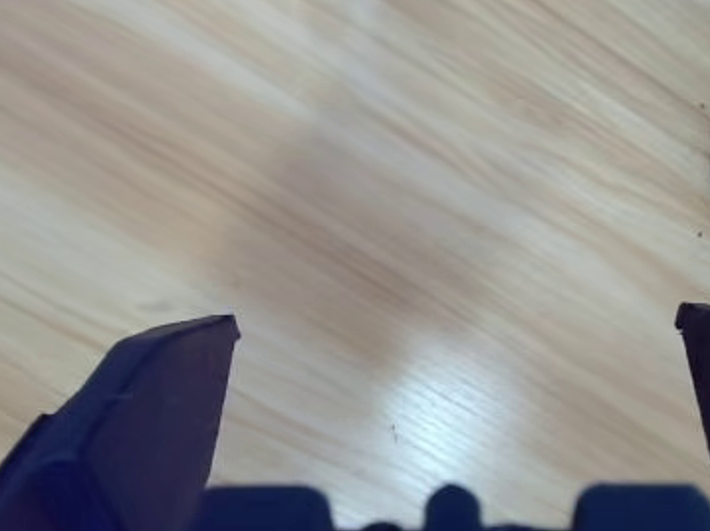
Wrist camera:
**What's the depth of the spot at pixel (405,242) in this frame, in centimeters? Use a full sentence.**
The distance from the camera to the spot at pixel (405,242) is 27.4 centimeters.

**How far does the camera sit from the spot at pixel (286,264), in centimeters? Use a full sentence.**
The spot at pixel (286,264) appears at a camera distance of 27.5 centimeters.

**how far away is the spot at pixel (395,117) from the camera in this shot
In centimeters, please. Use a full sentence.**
By my estimate, the spot at pixel (395,117) is 27.7 centimeters from the camera.

